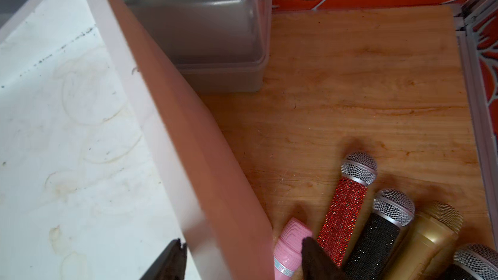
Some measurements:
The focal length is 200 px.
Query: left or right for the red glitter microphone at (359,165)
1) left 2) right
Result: 2) right
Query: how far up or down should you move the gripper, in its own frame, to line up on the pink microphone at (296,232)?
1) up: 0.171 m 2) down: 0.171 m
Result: 2) down: 0.171 m
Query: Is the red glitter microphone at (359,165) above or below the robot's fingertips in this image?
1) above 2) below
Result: 1) above
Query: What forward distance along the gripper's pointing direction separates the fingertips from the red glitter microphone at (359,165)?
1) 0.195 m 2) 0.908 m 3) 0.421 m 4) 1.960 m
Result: 1) 0.195 m
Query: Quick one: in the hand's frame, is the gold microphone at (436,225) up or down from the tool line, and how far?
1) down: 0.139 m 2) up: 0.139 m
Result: 1) down: 0.139 m
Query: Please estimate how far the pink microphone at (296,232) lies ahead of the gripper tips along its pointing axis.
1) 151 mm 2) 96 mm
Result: 1) 151 mm
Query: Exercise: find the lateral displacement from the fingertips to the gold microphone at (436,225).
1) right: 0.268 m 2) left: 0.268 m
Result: 1) right: 0.268 m
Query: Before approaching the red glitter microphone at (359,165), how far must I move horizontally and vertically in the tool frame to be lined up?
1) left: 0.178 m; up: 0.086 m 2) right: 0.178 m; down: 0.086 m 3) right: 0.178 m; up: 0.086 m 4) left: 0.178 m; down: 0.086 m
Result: 2) right: 0.178 m; down: 0.086 m
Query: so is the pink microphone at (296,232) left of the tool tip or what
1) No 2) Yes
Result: 1) No
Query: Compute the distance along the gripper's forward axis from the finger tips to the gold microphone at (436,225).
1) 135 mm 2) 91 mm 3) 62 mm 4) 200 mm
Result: 1) 135 mm
